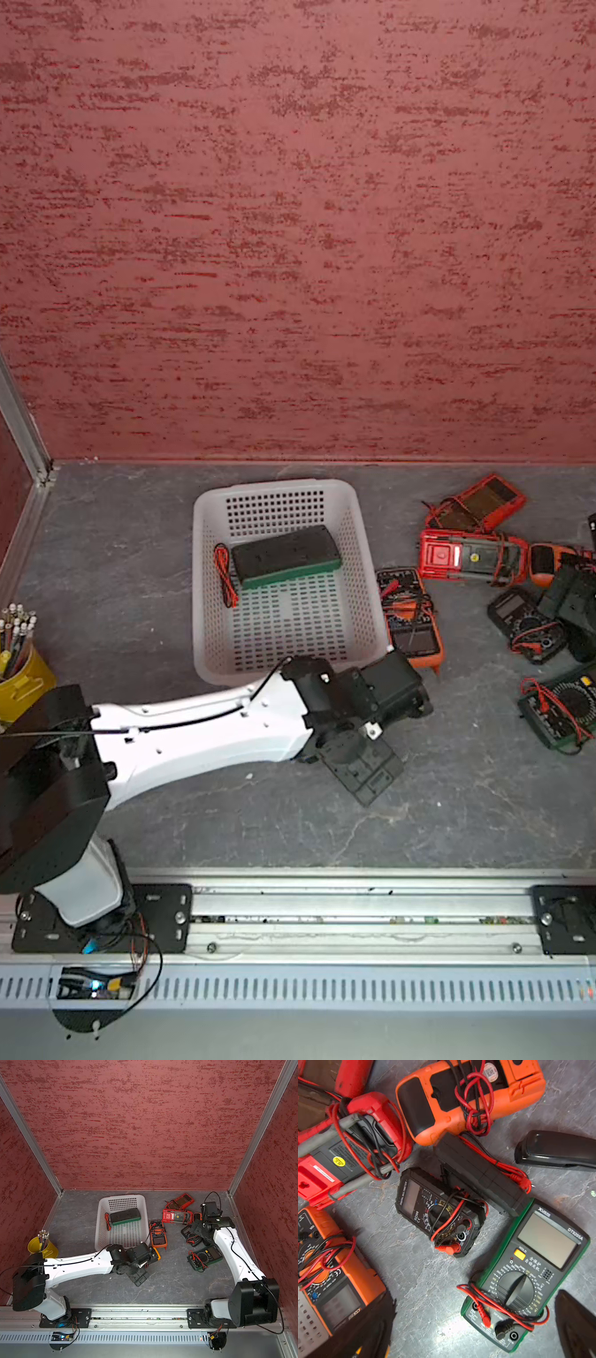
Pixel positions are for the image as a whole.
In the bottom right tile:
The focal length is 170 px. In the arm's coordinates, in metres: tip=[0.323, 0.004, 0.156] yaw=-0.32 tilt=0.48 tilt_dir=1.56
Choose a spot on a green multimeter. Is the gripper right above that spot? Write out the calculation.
Green multimeter: pixel (527, 1274)
Where the gripper would land: (488, 1243)
Gap right in the picture ≈ 0.049 m
Gap up in the picture ≈ -0.027 m
Picture right, in the arm's axes = (cos(yaw), sin(yaw)) = (cos(-0.32), sin(-0.32)) = (0.949, -0.315)
Picture up, in the arm's axes = (-sin(yaw), cos(yaw)) = (0.315, 0.949)
Move = gap right × picture right + gap up × picture up = 0.049 × (0.949, -0.315) + (-0.027) × (0.315, 0.949) = (0.038, -0.041) m
Target = tip + move = (0.323, 0.004) + (0.038, -0.041) = (0.361, -0.037) m
Distance to move = √(0.038² + (-0.041)²) = 0.056 m
Lined up (within 0.02 m)? 0.056 ≥ 0.02, so no
